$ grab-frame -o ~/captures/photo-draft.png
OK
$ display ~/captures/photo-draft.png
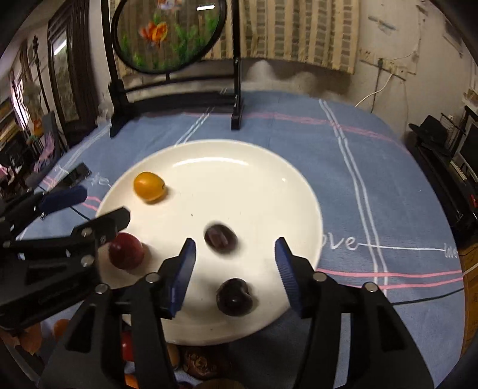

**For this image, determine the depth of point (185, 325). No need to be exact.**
12 cm

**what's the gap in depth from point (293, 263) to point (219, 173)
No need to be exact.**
16 cm

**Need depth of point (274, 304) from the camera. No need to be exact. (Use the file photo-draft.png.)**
12 cm

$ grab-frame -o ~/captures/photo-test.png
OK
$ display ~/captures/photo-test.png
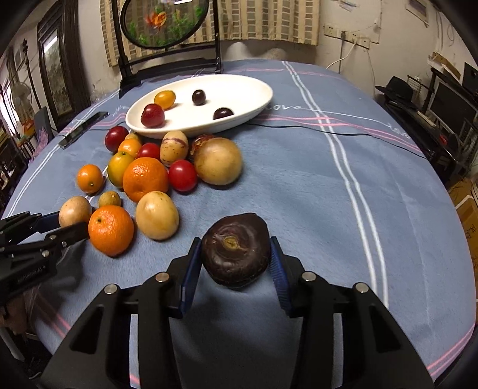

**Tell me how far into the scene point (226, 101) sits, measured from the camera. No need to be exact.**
30 cm

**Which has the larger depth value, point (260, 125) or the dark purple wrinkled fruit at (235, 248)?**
Point (260, 125)

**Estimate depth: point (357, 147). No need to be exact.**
20 cm

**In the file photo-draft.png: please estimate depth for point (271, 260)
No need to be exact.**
17 cm

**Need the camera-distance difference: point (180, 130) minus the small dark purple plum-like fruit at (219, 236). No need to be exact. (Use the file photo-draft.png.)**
21 cm

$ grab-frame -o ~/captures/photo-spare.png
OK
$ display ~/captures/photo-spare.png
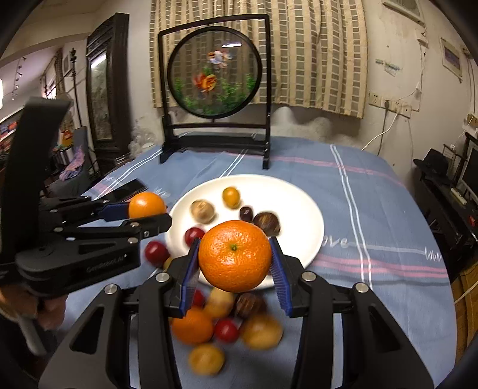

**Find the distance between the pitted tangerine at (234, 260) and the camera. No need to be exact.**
9 cm

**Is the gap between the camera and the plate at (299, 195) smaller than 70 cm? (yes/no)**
Yes

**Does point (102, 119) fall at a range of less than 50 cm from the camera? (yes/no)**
No

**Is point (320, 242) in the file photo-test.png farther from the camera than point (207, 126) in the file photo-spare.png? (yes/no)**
No

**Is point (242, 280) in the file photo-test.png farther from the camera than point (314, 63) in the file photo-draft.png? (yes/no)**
No

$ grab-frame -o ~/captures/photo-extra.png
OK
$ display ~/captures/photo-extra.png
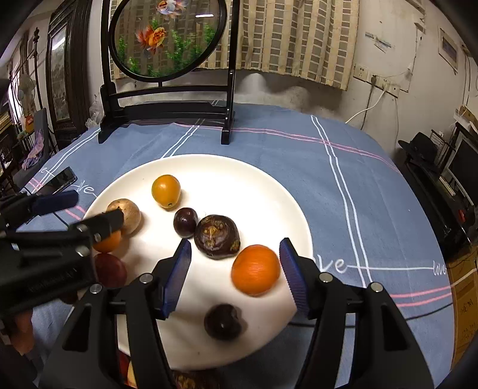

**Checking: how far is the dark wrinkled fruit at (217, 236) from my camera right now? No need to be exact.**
17 cm

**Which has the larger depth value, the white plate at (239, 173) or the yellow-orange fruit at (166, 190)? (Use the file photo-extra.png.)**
The white plate

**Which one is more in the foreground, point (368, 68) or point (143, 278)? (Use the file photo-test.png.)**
Point (143, 278)

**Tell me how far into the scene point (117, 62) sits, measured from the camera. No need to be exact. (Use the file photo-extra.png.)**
29 cm

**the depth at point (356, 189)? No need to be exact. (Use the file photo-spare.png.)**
37 cm

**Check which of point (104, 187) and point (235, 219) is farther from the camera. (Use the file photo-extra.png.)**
Point (104, 187)

